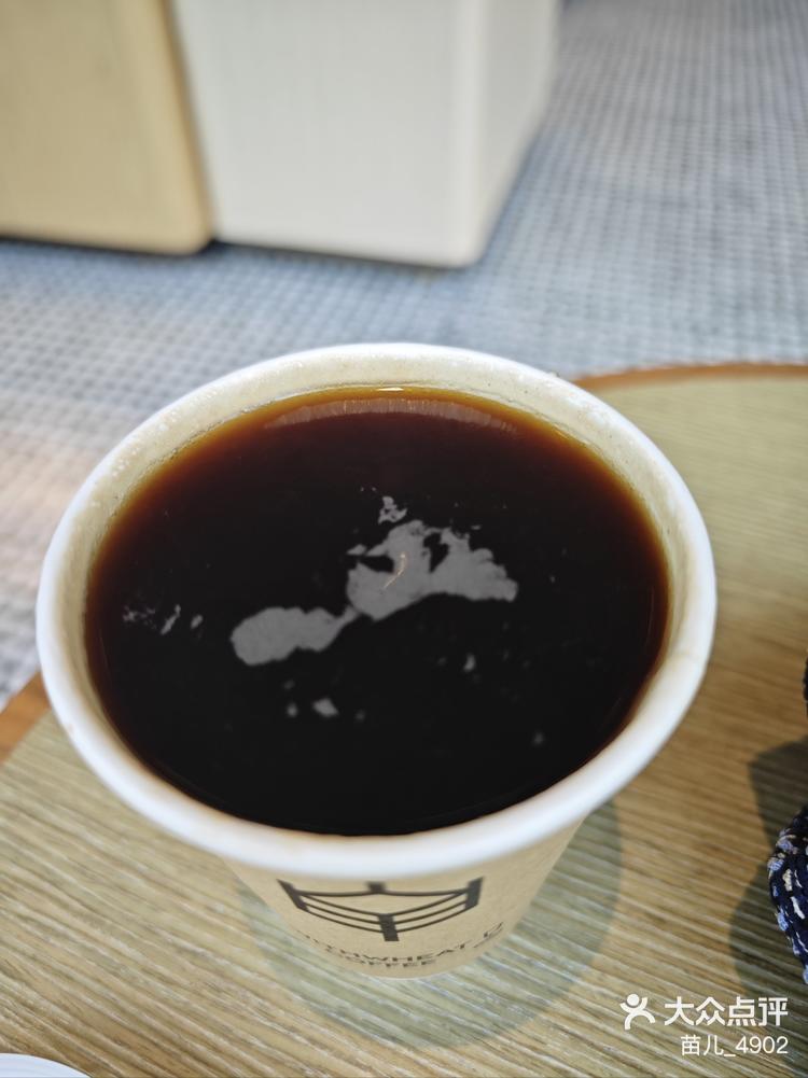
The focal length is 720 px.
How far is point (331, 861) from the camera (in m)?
0.088
